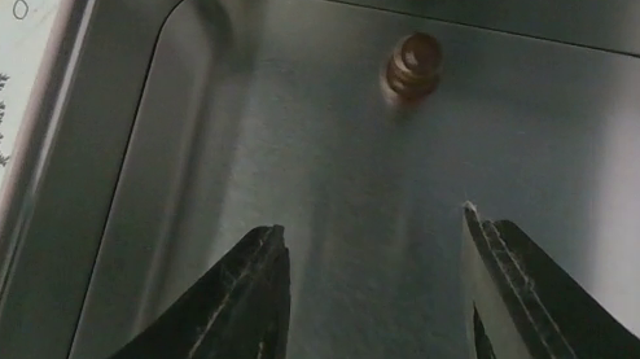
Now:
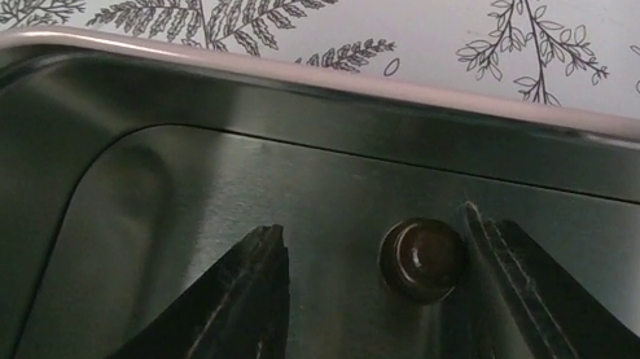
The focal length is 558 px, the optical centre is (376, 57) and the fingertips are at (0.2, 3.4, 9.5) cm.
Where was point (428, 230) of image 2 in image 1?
[420, 40]
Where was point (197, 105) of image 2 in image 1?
out of view
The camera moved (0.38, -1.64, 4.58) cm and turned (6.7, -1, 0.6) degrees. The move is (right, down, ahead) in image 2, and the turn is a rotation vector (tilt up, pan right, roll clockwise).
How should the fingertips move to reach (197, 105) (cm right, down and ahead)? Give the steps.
In image 1: out of view, so can't triangulate
Depth by eye ≈ 10.2 cm
Right of the camera = (x - centre x) × depth / focal length = (197 - 376) × 10.2 / 558 = -3.3 cm
Down from the camera = (y - centre y) × depth / focal length = (105 - 57) × 10.2 / 558 = 0.9 cm
From the fingertips = (right, down, depth) - fingertips = (-3.3, 0.9, 10.2) - (0.2, 3.4, 9.5) = (-3.5, -2.5, 0.7) cm
Between the fingers? no
